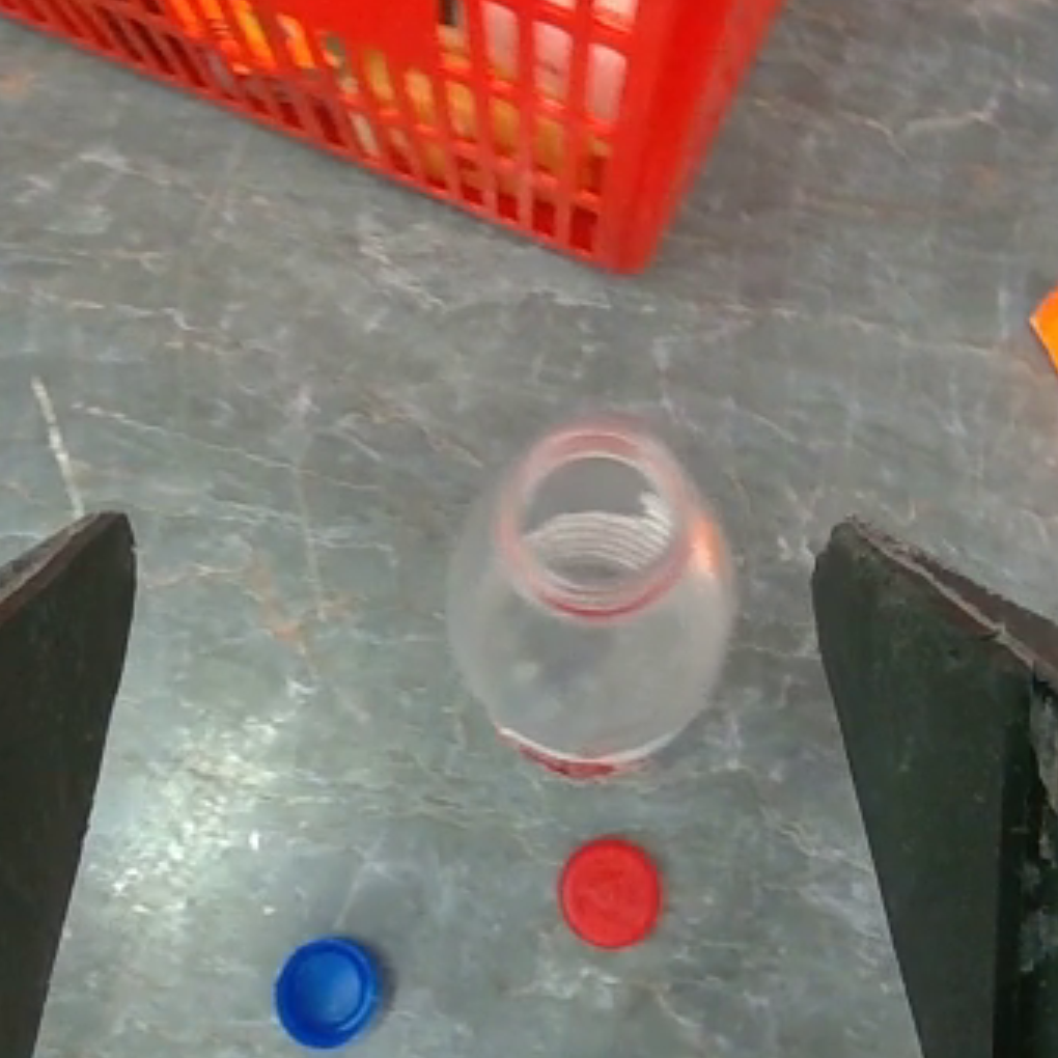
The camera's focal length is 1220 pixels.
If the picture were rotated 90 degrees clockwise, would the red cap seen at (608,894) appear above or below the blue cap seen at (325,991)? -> below
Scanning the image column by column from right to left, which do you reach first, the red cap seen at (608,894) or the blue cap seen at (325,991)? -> the red cap
